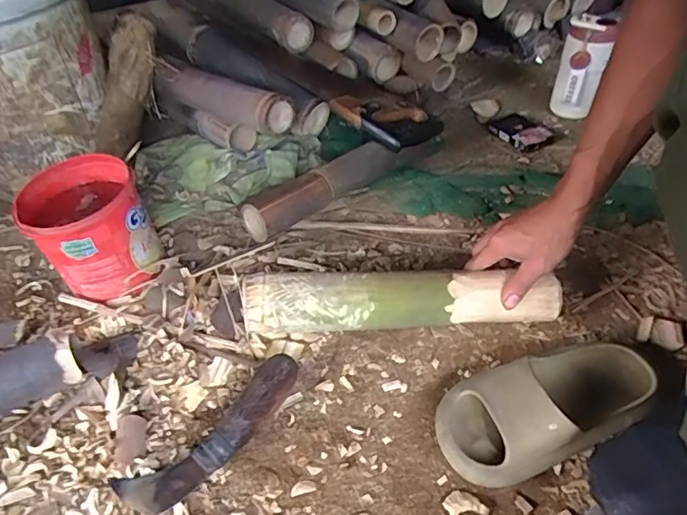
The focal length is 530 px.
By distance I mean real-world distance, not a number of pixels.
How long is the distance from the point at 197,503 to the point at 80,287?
0.307 meters

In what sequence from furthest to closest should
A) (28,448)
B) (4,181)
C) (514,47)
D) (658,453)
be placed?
(514,47)
(4,181)
(28,448)
(658,453)

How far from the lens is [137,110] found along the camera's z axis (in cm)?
80.8

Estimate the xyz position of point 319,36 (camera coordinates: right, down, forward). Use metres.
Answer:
(-0.045, -0.409, 0.997)

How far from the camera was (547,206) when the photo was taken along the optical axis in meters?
0.563

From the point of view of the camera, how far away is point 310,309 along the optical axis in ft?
1.961

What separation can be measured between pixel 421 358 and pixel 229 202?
0.398m

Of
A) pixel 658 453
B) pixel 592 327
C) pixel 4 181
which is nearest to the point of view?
pixel 658 453

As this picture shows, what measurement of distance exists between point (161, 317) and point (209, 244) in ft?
0.495

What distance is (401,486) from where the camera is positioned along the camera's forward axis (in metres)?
0.517

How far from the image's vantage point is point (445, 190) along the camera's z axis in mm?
815

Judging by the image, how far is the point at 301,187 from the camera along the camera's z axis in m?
0.745

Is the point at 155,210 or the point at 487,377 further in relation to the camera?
the point at 155,210

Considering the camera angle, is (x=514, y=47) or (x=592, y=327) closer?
(x=592, y=327)

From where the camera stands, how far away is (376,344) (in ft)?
2.093

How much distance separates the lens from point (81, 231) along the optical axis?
0.580 metres

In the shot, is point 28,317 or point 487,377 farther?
point 28,317

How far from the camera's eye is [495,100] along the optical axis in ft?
3.425

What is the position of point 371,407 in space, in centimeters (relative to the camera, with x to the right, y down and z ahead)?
(3.0, 16.4, 58.0)

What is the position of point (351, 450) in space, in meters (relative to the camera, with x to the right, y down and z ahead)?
(0.008, 0.198, 0.544)

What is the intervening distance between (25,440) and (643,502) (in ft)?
1.922

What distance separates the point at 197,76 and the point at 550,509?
745mm

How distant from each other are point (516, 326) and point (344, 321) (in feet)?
0.687
